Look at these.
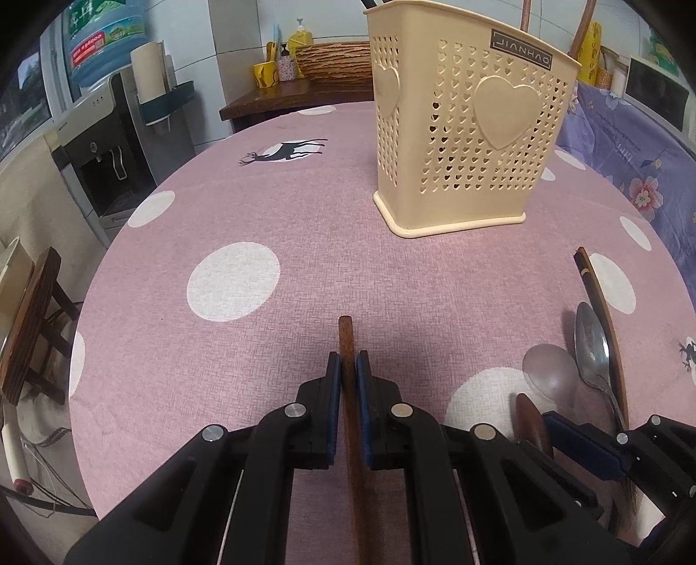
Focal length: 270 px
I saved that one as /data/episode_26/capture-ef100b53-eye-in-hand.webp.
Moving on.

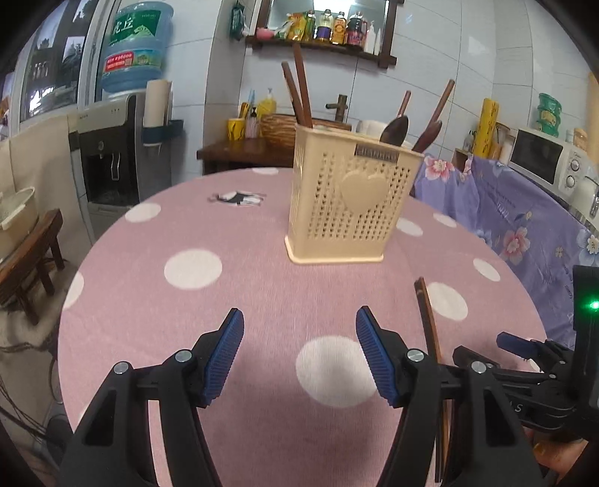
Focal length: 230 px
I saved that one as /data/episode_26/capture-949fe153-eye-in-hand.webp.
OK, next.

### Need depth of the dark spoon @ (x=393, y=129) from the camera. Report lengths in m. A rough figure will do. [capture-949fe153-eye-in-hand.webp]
0.22 m

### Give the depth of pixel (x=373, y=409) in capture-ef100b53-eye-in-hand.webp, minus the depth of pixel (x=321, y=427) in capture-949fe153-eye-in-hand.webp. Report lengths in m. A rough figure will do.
-0.05 m

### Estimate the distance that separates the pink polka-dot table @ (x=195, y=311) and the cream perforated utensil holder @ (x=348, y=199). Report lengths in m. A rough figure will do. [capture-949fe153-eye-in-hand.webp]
0.19 m

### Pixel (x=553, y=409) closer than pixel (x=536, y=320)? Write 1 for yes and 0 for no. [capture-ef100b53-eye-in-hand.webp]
1

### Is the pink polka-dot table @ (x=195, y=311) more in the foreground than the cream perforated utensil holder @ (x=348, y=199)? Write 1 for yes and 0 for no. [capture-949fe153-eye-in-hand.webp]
1

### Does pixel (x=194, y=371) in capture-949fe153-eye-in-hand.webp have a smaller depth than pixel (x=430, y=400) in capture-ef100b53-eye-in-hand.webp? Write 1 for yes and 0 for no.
1

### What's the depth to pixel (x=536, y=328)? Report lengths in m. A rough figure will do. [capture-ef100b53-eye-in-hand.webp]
0.13 m

